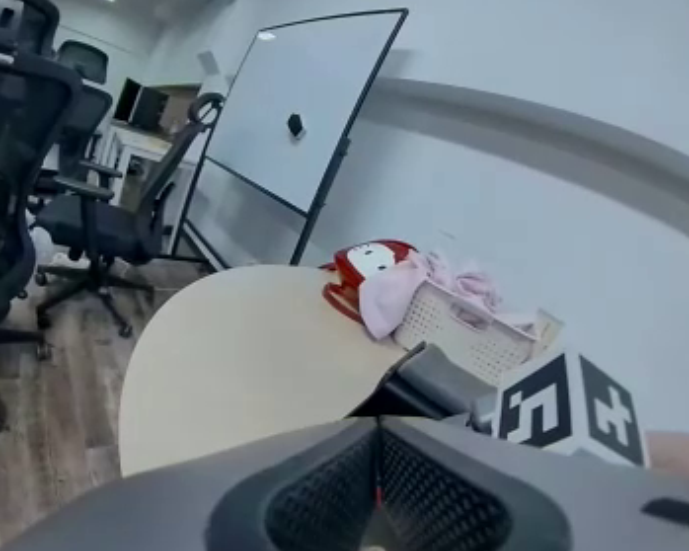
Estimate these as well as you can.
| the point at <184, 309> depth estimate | 396 millimeters |
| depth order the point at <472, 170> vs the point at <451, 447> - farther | the point at <472, 170> |
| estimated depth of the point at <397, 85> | 1108 millimeters |
